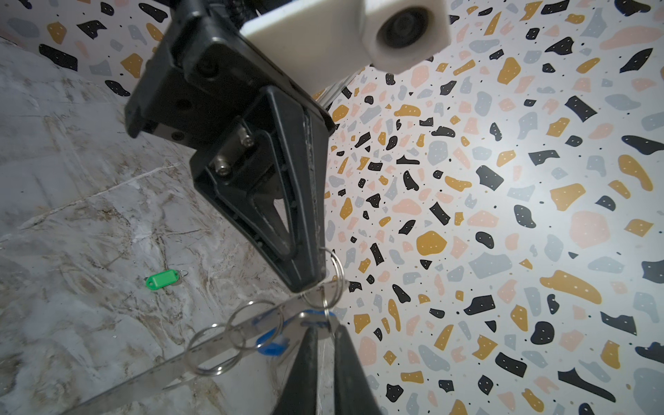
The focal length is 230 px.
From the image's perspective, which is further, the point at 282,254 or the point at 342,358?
the point at 282,254

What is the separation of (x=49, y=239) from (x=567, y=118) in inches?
35.02

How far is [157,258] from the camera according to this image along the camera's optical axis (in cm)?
39.1

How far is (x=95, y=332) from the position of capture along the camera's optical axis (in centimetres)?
28.5

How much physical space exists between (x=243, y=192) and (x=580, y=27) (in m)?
0.76

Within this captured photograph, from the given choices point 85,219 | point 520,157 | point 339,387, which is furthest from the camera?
point 520,157

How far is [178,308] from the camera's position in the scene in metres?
0.37

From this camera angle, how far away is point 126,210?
0.40 m

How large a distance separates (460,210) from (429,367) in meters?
0.33

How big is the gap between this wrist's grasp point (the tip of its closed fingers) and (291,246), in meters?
0.04

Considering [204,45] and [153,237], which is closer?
[204,45]

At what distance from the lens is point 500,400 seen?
42.6cm

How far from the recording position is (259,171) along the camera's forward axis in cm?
12.0

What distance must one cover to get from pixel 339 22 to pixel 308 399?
0.13 meters

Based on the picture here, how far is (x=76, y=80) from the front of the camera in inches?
18.90

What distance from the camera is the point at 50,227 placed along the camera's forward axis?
0.31 meters

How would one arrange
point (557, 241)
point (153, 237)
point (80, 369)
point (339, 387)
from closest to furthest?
point (339, 387) → point (80, 369) → point (153, 237) → point (557, 241)

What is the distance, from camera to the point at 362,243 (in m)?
0.66

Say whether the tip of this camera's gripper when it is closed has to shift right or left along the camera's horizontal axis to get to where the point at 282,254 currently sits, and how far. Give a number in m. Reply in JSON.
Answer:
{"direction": "left", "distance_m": 0.018}

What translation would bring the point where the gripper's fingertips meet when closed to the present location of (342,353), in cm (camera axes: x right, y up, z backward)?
(0.6, 0.5, 1.8)

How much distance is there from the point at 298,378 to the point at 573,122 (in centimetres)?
66.9

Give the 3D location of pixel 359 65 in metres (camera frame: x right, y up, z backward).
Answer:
(0.018, 0.070, -0.124)

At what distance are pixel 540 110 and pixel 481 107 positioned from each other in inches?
4.30

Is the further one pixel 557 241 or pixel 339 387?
pixel 557 241

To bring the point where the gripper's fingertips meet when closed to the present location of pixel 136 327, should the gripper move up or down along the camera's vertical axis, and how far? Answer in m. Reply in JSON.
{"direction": "down", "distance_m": 0.105}

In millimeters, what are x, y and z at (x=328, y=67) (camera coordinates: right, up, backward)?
(1, 69, -125)

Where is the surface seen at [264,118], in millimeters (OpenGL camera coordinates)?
(-28, 37, -105)
